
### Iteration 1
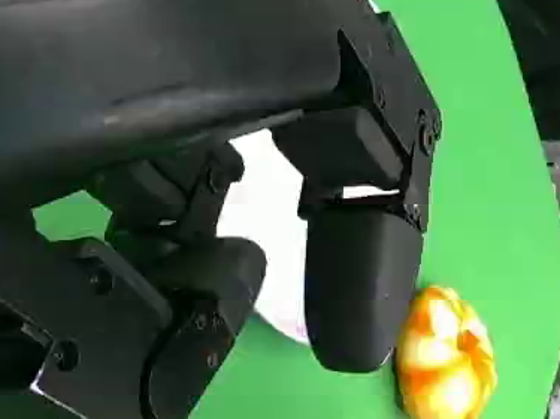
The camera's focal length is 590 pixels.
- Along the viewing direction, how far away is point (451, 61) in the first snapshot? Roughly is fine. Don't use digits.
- Forty-eight centimetres
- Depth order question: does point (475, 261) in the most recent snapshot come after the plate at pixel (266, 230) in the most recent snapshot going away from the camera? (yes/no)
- Yes

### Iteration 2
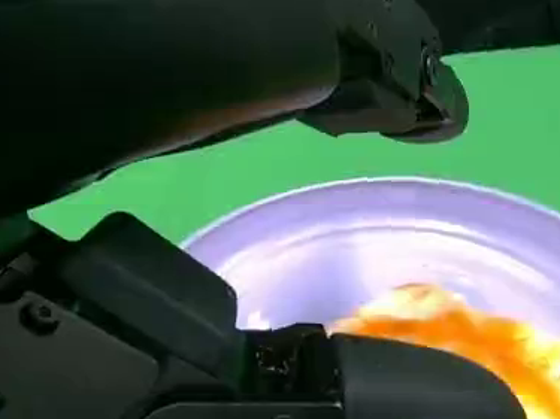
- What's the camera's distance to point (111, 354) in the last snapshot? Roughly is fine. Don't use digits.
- Nine centimetres

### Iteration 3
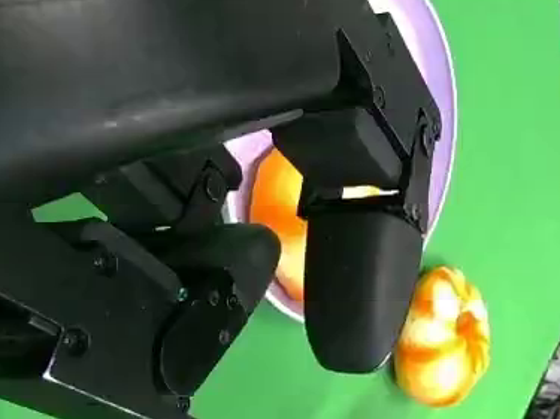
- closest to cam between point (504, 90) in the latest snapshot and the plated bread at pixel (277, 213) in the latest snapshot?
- The plated bread at pixel (277, 213) in the latest snapshot
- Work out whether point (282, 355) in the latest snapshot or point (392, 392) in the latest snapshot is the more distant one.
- Point (392, 392) in the latest snapshot
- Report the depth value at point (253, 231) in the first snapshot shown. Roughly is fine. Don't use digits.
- Thirty centimetres
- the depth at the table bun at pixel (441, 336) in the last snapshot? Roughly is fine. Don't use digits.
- Forty-one centimetres
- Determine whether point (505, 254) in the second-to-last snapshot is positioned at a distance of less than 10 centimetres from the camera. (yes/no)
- No
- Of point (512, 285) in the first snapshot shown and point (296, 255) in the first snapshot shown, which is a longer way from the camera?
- Point (512, 285) in the first snapshot shown
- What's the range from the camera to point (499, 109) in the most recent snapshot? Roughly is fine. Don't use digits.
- Forty-nine centimetres
